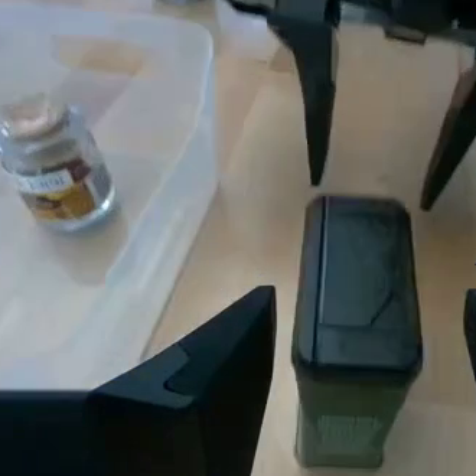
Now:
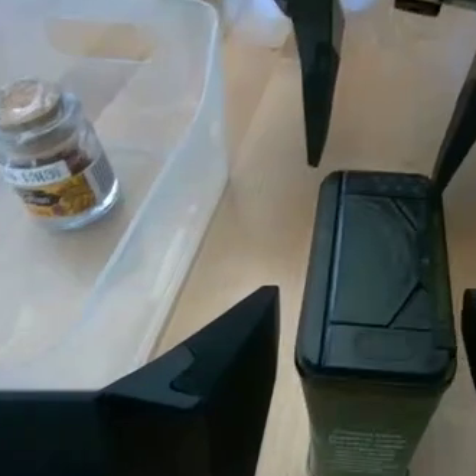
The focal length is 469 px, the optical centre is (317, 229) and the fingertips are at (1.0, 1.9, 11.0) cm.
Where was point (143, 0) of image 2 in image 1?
[143, 21]
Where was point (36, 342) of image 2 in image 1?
[39, 339]
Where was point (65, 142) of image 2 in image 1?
[69, 152]
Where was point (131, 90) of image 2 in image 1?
[127, 101]
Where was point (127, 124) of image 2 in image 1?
[123, 133]
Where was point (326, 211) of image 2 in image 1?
[313, 229]
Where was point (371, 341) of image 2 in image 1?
[354, 340]
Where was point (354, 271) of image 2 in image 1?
[337, 281]
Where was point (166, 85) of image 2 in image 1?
[163, 100]
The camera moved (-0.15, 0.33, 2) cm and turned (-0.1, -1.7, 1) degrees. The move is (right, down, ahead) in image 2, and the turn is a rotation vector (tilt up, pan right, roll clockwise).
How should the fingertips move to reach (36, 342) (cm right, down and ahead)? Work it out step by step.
Same point in image 1: (39, 339)
Lens distortion: small
Corrected for the turn = (39, 339) rotated by (0.1, 1.7, -1) degrees = (59, 341)
Parallax in x = 59 - 36 = 23 px
Pixels from centre = 59 - 317 = -258 px
Depth = (focal length * move right - pixels from centre * move ahead) / parallax = (469 * (-0.15) - (-258) * 2) / 23 = (-70.35 - (-516)) / 23 = 445.65 / 23 = 19.4 cm
Right of the camera = (x - centre x) * depth / focal length = (36 - 317) * 19.4 / 469 = -11.6 cm
Down from the camera = (y - centre y) * depth / focal length = (342 - 229) * 19.4 / 469 = 4.7 cm
Offset = (right, down, depth) - fingertips = (-11.6, 4.7, 19.4) - (1.0, 1.9, 11.0) = (-12.6, 2.8, 8.4) cm
If I closed now, would that point be between the fingertips? no
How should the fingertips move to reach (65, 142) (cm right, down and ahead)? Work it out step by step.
Same point in image 1: (69, 152)
Lens distortion: small
Corrected for the turn = (69, 152) rotated by (0.1, 1.7, -1) degrees = (85, 156)
Parallax in x = 85 - 65 = 20 px
Pixels from centre = 85 - 317 = -232 px
Depth = (focal length * move right - pixels from centre * move ahead) / parallax = (469 * (-0.15) - (-232) * 2) / 20 = (-70.35 - (-464)) / 20 = 393.65 / 20 = 19.7 cm
Right of the camera = (x - centre x) * depth / focal length = (65 - 317) * 19.7 / 469 = -10.6 cm
Down from the camera = (y - centre y) * depth / focal length = (142 - 229) * 19.7 / 469 = -3.7 cm
Offset = (right, down, depth) - fingertips = (-10.6, -3.7, 19.7) - (1.0, 1.9, 11.0) = (-11.6, -5.6, 8.7) cm
If I closed now, would that point be between the fingertips? no
